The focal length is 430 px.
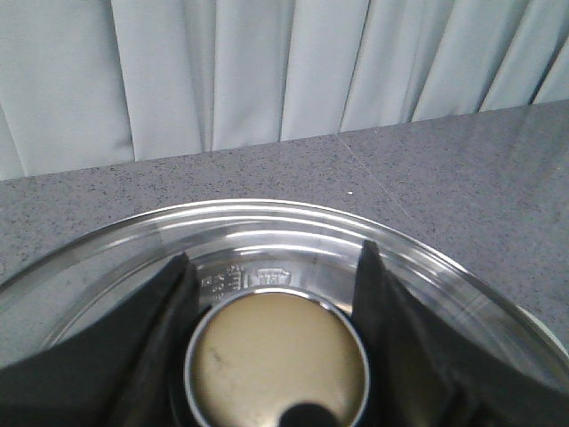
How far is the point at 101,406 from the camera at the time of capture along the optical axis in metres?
0.060

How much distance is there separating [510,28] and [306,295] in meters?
0.668

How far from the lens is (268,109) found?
1.852 ft

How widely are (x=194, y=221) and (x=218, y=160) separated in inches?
13.91

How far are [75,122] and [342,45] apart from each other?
319 mm

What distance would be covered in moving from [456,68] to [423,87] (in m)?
0.054

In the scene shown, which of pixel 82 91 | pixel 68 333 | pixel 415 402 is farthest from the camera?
pixel 82 91

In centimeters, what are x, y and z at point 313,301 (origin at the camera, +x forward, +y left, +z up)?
(10.6, -0.7, -2.6)

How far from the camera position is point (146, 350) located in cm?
8.0

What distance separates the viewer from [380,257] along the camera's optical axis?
119 mm

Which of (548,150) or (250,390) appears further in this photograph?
(548,150)

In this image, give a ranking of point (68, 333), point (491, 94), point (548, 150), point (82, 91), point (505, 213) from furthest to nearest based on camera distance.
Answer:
1. point (491, 94)
2. point (548, 150)
3. point (505, 213)
4. point (82, 91)
5. point (68, 333)

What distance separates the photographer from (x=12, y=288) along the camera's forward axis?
16.4cm

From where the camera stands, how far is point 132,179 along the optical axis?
49.8cm

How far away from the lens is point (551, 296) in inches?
16.62

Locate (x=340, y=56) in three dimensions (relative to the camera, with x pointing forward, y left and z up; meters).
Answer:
(0.544, -0.068, 0.171)

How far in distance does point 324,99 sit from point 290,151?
0.083 meters

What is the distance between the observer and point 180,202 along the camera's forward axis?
47.5 centimetres

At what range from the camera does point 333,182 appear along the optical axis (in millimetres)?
532

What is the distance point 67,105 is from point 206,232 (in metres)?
0.331

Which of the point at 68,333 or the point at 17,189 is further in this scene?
the point at 17,189

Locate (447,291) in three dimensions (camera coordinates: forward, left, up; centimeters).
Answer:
(18.2, -6.7, -4.0)

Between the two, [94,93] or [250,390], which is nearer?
[250,390]
